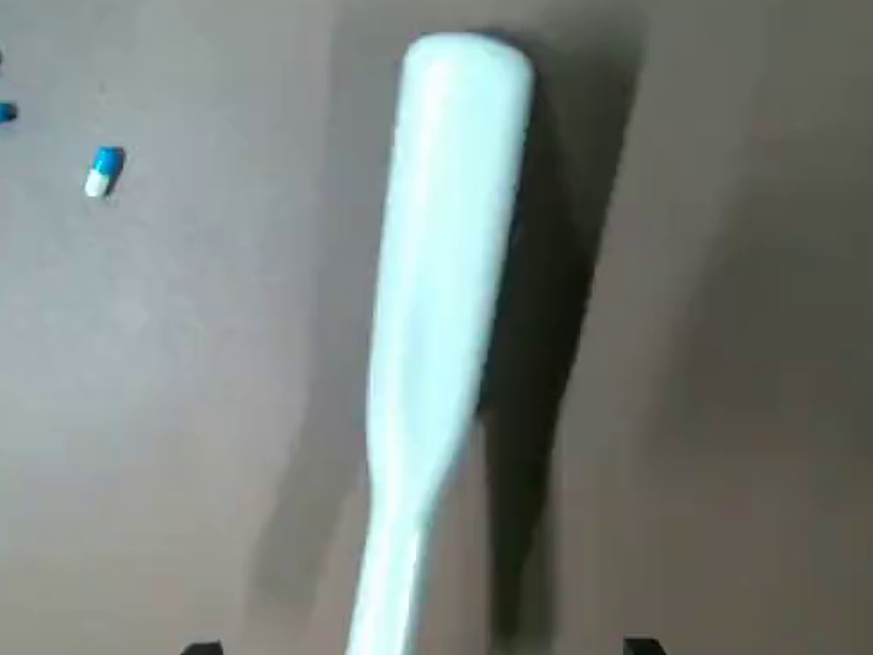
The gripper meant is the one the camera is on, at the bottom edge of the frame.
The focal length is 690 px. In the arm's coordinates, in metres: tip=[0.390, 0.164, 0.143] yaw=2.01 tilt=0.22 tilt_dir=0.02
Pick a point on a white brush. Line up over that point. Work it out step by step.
White brush: at (468, 82)
Going straight down, the gripper lands at: (478, 432)
Gap right in the image ≈ 0.002 m
Gap up in the image ≈ 0.128 m
Image right, in the arm's axes = (cos(yaw), sin(yaw)) = (cos(2.01), sin(2.01)) = (-0.425, 0.905)
Image up, in the arm's axes = (-sin(yaw), cos(yaw)) = (-0.905, -0.425)
Move = gap right × image right + gap up × image up = 0.002 × (-0.425, 0.905) + 0.128 × (-0.905, -0.425) = (-0.117, -0.053) m
Goal = tip + move = (0.390, 0.164) + (-0.117, -0.053) = (0.273, 0.111) m
Length of the move = √((-0.117)² + (-0.053)²) = 0.128 m
Lined up already (within 0.02 m)? 0.128 ≥ 0.02, so no
